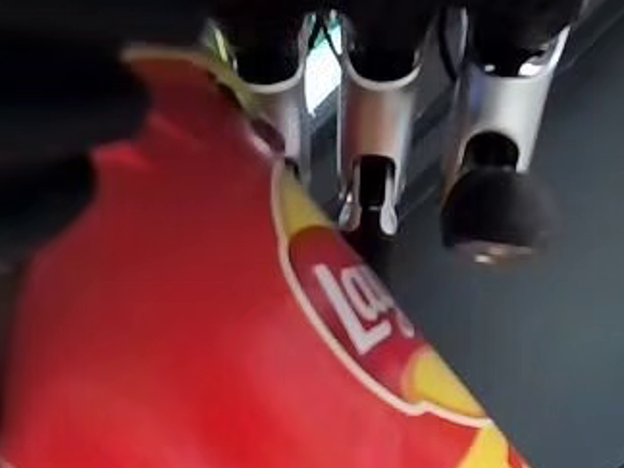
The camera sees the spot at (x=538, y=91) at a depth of 4.7 in.
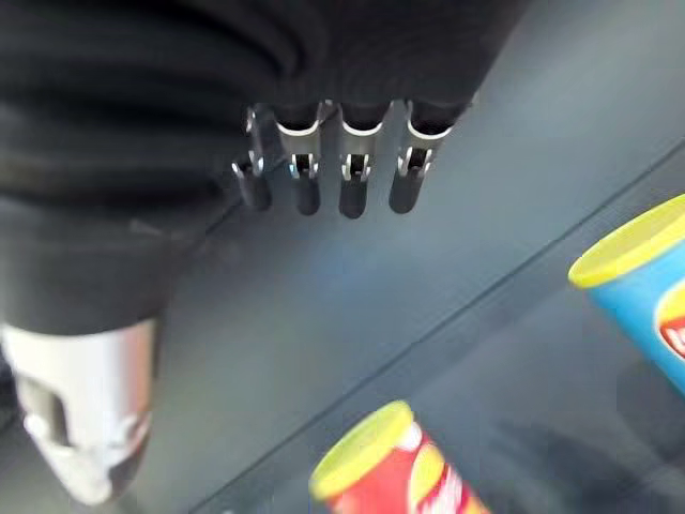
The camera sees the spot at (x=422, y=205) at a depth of 15.4 in.
